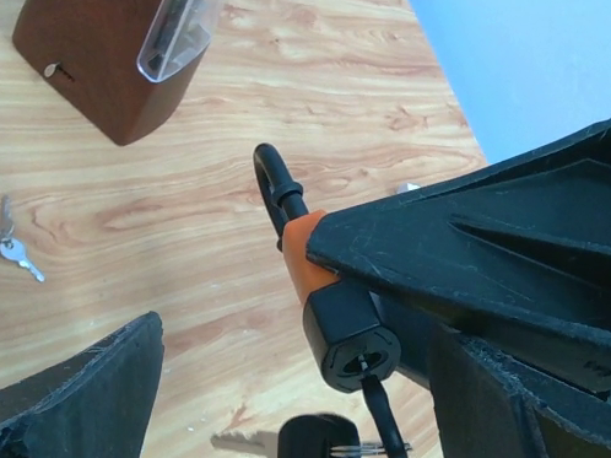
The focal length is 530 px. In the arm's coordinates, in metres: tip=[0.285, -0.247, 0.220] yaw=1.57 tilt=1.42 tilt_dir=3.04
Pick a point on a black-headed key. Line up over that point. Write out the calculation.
Black-headed key: pixel (379, 403)
Spot straight below the gripper: (294, 328)
Error right in the image ≈ 0.021 m
Error up in the image ≈ -0.020 m
Image right, in the arm's axes = (cos(yaw), sin(yaw)) = (cos(1.57), sin(1.57)) = (0.001, 1.000)
Image up, in the arm's axes = (-sin(yaw), cos(yaw)) = (-1.000, 0.001)
Move = error right * image right + error up * image up = 0.021 * (0.001, 1.000) + (-0.020) * (-1.000, 0.001) = (0.020, 0.021) m
New position = tip + move = (0.285, -0.247) + (0.020, 0.021) = (0.305, -0.226) m
Length of the move = sqrt(0.020^2 + 0.021^2) = 0.029 m
Lined up before moving (within 0.02 m)? 0.029 >= 0.02, so no
